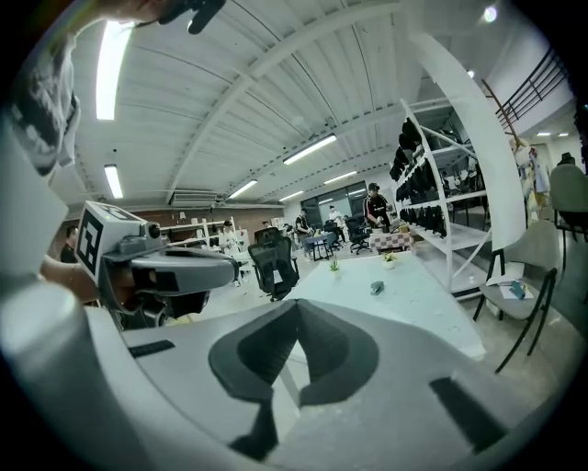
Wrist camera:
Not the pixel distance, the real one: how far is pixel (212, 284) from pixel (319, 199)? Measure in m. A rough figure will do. Somewhere around 5.42 m.
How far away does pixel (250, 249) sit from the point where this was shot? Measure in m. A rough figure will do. It's 1.58 m away.
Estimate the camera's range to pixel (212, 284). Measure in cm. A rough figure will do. 11 cm, roughly.
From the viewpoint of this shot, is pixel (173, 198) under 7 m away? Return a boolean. true
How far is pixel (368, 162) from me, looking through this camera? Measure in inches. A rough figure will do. 172 in, roughly.
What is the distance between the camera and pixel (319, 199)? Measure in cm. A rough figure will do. It's about 528 cm away.
